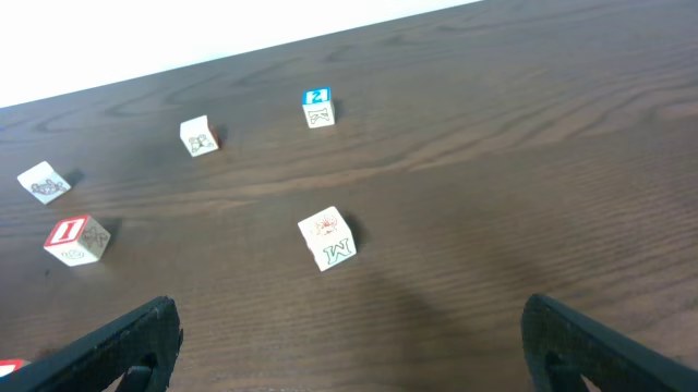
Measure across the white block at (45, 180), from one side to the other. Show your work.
True span ~ 3.2 cm
Opposite edges: (33, 193), (55, 171)
Span in the image = sqrt((55 - 33)**2 + (193 - 171)**2) = 31 px
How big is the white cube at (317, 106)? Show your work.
True span ~ 3.9 cm
Opposite edges: (315, 89), (320, 126)
Span in the image = sqrt((320 - 315)**2 + (126 - 89)**2) = 37 px
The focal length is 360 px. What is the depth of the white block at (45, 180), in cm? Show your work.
Depth = focal length * true span / span in the image = 360 * 3.2 / 31 = 37.2 cm
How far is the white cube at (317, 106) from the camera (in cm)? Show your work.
Depth = focal length * true span / span in the image = 360 * 3.9 / 37 = 37.9 cm
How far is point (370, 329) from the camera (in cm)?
22.7
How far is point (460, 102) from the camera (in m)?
0.38
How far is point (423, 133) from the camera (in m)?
0.35
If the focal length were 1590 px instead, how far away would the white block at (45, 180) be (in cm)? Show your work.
Depth = focal length * true span / span in the image = 1590 * 3.2 / 31 = 164.1 cm
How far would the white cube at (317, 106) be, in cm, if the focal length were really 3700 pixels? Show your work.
Depth = focal length * true span / span in the image = 3700 * 3.9 / 37 = 390.0 cm
